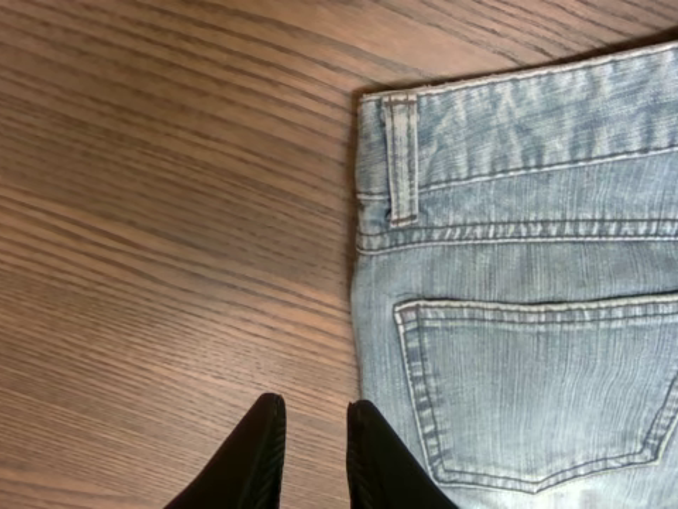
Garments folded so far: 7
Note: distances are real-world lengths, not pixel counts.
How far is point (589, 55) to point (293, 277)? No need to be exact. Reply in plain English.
Looks like 16 centimetres.
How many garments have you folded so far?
I have folded 7 garments so far.
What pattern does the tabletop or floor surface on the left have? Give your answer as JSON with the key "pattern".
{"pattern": "wood grain"}
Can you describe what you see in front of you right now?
A pair of light blue denim bottoms or a similar garment lies on a brown surface, filling the right side of my view. My two dark gripper fingers reach in from the bottom edge, and the left side of the surface is empty.
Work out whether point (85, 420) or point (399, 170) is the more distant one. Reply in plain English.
Point (85, 420) lies farther out.
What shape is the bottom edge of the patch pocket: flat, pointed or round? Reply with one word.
Pointed
